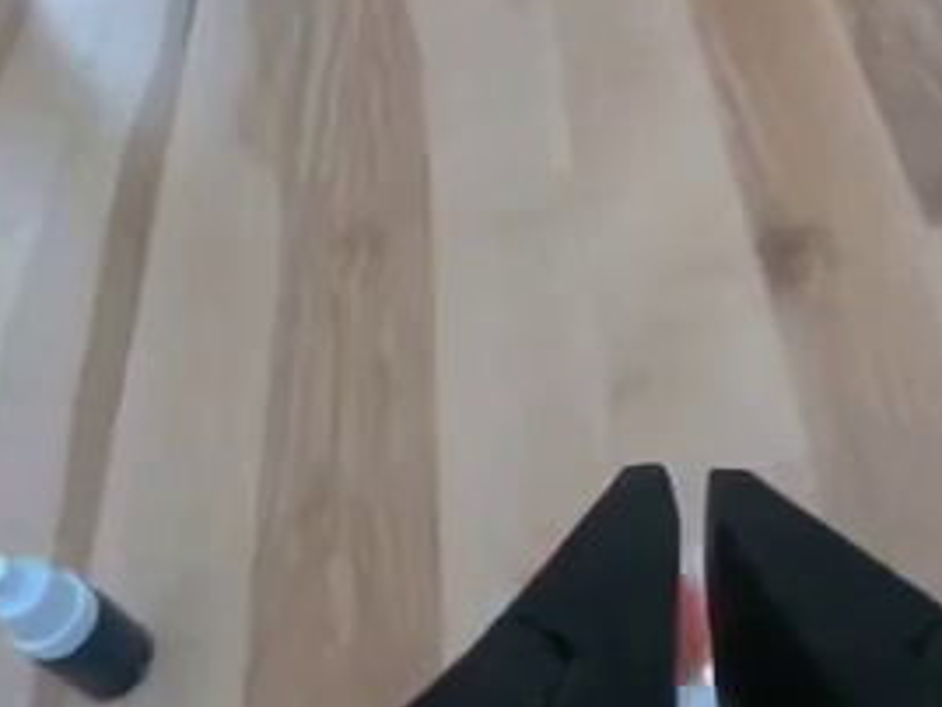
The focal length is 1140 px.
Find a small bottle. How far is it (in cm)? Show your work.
Location: (71, 628)
Edges: (33, 660), (90, 585)
Size in the image = √((90 - 33)² + (660 - 585)²) = 94 px
Physical size ≈ 1.8 cm
Depth = focal length · physical size / size in the image = 1140 · 1.8 / 94 = 21.8 cm
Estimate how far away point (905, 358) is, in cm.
26.8
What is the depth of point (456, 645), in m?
0.247
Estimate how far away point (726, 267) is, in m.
0.296
